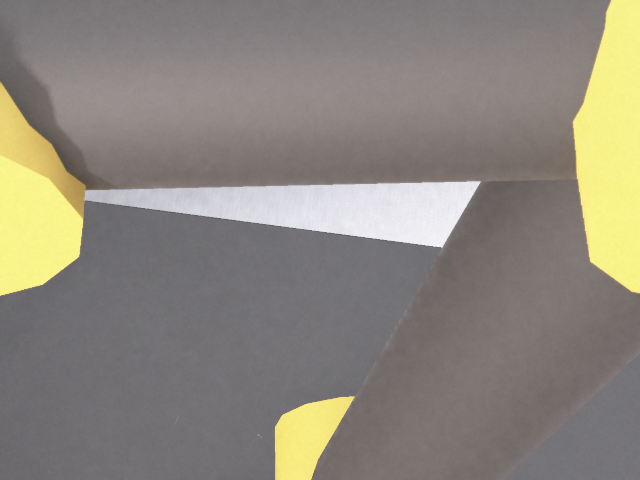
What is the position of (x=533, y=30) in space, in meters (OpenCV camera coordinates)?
(0.050, -0.049, 0.278)

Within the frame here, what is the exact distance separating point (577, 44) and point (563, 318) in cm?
12.5

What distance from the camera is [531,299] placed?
1.244 ft

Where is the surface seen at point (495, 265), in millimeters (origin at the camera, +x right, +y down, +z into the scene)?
(57, 8, 387)

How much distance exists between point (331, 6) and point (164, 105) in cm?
5.1

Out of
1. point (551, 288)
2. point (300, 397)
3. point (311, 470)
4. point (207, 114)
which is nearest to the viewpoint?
point (207, 114)

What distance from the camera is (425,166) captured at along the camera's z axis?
31.0 cm

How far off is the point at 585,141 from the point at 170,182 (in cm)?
12.0

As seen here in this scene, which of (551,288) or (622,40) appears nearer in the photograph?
(622,40)

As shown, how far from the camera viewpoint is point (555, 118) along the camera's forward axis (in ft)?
0.941

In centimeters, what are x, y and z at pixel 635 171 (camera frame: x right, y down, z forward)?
(6.8, -1.5, 25.7)

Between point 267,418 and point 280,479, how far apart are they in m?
0.134

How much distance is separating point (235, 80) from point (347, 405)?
42.4 centimetres

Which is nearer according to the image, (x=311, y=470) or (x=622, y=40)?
(x=622, y=40)

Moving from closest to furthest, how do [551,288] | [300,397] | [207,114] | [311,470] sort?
[207,114]
[551,288]
[311,470]
[300,397]

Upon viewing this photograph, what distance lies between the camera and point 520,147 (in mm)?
296

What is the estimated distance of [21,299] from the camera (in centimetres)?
89.4

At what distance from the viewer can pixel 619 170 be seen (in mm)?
261

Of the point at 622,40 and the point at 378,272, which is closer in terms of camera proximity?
the point at 622,40

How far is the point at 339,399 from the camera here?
27.62 inches

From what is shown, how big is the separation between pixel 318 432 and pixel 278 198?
1148 millimetres

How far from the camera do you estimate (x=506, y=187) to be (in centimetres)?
37.1

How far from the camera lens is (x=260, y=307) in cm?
88.9
